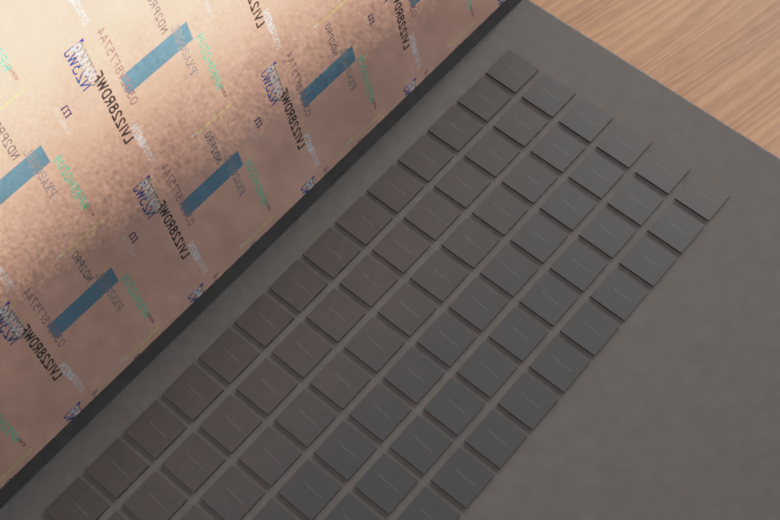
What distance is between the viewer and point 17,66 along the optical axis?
361 mm

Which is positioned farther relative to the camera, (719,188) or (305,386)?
(719,188)

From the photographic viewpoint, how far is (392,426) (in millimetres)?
457

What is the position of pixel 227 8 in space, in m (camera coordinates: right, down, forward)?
(-0.053, -0.082, 0.415)

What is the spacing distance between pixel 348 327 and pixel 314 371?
2.1 centimetres

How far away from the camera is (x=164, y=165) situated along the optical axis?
427mm

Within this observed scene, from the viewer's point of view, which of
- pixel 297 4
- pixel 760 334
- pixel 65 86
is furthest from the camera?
pixel 760 334

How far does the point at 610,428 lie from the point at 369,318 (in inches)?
3.84

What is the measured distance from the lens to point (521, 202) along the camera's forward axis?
0.50 m

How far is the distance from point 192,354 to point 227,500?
5.8cm

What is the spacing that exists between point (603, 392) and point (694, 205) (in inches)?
3.54

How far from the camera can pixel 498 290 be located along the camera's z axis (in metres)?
0.48

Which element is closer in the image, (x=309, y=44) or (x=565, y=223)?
(x=309, y=44)

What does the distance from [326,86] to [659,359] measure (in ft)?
0.52

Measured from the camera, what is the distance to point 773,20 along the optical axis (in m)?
0.56

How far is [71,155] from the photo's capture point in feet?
1.29

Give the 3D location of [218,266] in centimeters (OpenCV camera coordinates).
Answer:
(-6.4, 0.3, 47.5)

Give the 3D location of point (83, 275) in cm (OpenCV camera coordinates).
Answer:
(-10.1, 0.5, 42.1)

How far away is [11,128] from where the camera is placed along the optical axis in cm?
37.0

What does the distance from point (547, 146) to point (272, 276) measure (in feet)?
0.41

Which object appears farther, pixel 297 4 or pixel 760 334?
pixel 760 334

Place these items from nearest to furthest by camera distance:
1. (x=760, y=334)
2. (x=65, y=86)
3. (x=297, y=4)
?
(x=65, y=86), (x=297, y=4), (x=760, y=334)

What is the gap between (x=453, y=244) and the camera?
1.619 feet
